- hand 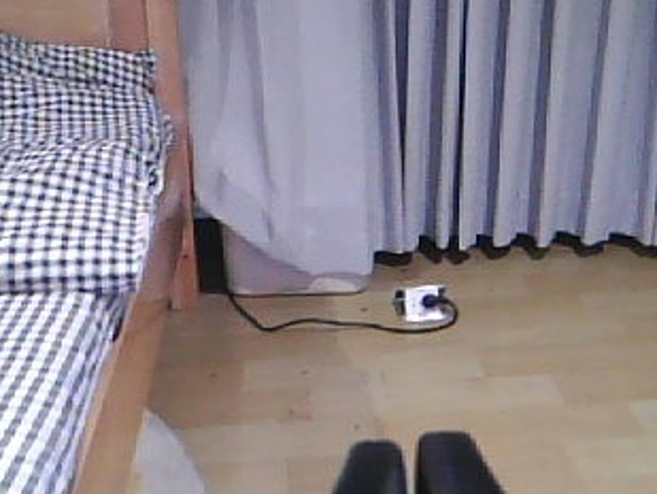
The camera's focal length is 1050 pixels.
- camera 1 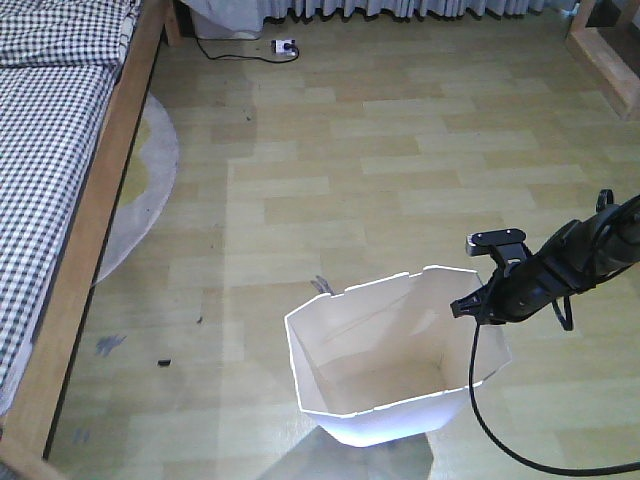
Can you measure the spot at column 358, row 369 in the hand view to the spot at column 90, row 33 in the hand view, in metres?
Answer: 0.79 m
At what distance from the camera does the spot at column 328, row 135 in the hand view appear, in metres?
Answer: 2.20 m
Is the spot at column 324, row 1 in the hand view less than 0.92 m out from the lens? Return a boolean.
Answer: False
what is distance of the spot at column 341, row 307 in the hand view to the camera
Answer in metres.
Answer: 2.26 m
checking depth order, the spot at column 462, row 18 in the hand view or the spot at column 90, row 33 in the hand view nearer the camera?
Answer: The spot at column 90, row 33 in the hand view
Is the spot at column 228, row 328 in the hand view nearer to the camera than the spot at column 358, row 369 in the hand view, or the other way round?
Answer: The spot at column 358, row 369 in the hand view
